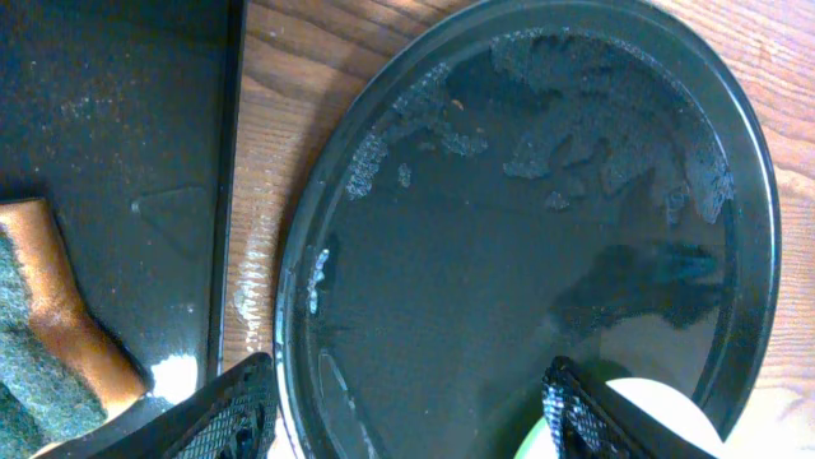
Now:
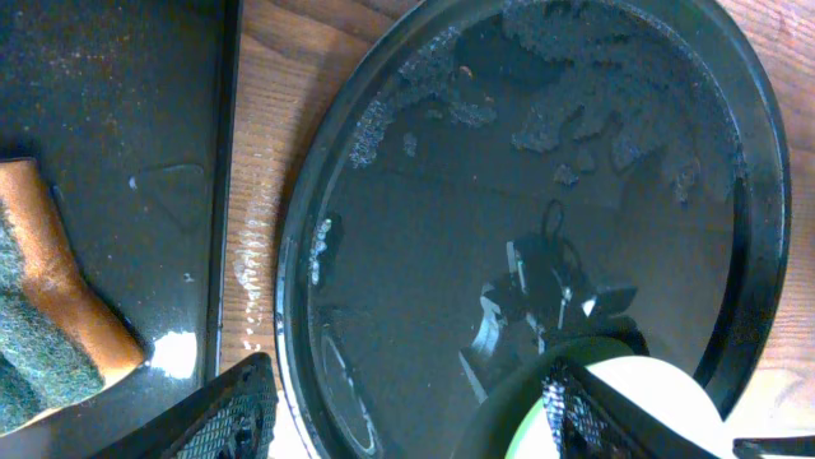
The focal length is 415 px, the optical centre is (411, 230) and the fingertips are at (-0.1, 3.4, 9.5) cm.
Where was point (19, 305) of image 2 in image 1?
[26, 341]
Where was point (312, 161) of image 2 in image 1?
[310, 193]
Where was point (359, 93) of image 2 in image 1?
[356, 128]
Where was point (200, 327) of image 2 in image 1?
[201, 356]
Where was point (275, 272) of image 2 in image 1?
[274, 302]
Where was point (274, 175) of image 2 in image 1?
[273, 208]
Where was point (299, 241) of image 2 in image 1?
[298, 272]
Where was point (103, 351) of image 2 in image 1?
[106, 384]
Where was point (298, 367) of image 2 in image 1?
[297, 396]
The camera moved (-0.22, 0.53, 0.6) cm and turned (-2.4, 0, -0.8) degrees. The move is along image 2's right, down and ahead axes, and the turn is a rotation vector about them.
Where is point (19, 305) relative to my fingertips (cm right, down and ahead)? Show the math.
Match in image 1: (26, 341)
Lens distortion: small
With the camera's turn undone = (26, 341) rotated by (2.4, 0, 0.8) degrees = (28, 317)
Shift in y = 317 - 305 = 12 px
Pixels from centre = 317 - 230 = 87 px
Depth = (focal length × move down - pixels from centre × move ahead) / shift = (415 × 0.53 - 87 × 0.6) / 12 = (219.95 - 52.2) / 12 = 167.75 / 12 = 14.0 cm
Right of the camera ≈ -13.4 cm
Down from the camera ≈ 2.6 cm
Offset = (right, down, depth) - fingertips = (-13.4, 2.6, 14.0) - (-0.1, 3.4, 9.5) = (-13.3, -0.8, 4.5) cm
Between the fingers? no
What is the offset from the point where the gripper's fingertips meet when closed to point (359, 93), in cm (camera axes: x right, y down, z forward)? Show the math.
Match in image 1: (356, 128)
Lens distortion: small
With the camera's turn undone = (356, 128) rotated by (2.4, 0, 0.8) degrees = (357, 109)
Shift in y = 109 - 93 = 16 px
Pixels from centre = 109 - 230 = -121 px
Depth = (focal length × move down - pixels from centre × move ahead) / shift = (415 × 0.53 - (-121) × 0.6) / 16 = (219.95 - (-72.6)) / 16 = 292.55 / 16 = 18.3 cm
Right of the camera = (x - centre x) × depth / focal length = (359 - 411) × 18.3 / 415 = -2.3 cm
Down from the camera = (y - centre y) × depth / focal length = (93 - 230) × 18.3 / 415 = -6.0 cm
Offset = (right, down, depth) - fingertips = (-2.3, -6.0, 18.3) - (-0.1, 3.4, 9.5) = (-2.2, -9.4, 8.8) cm
Between the fingers? no
